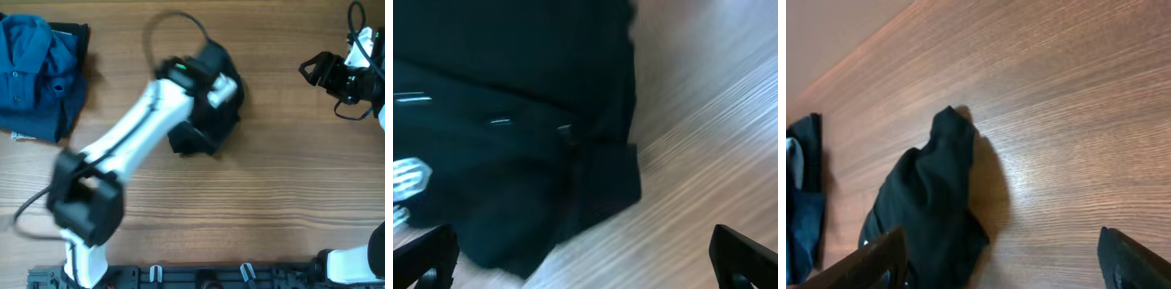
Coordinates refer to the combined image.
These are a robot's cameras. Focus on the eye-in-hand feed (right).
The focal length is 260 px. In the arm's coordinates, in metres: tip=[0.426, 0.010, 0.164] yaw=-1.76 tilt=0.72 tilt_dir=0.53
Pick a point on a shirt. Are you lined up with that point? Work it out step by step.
Shirt: at (928, 200)
Where the gripper would land if lowered straight down: (1102, 196)
Error right in the picture ≈ -0.167 m
Error up in the picture ≈ -0.010 m
Picture right, in the arm's axes = (cos(yaw), sin(yaw)) = (cos(-1.76), sin(-1.76)) = (-0.188, -0.982)
Picture up, in the arm's axes = (-sin(yaw), cos(yaw)) = (0.982, -0.188)
Move = error right * picture right + error up * picture up = -0.167 * (-0.188, -0.982) + (-0.010) * (0.982, -0.188) = (0.022, 0.166) m
Goal = tip + move = (0.426, 0.010) + (0.022, 0.166) = (0.448, 0.176) m
Distance to move = sqrt(0.022^2 + 0.166^2) = 0.167 m
Lined up (within 0.02 m)? 0.167 >= 0.02, so no
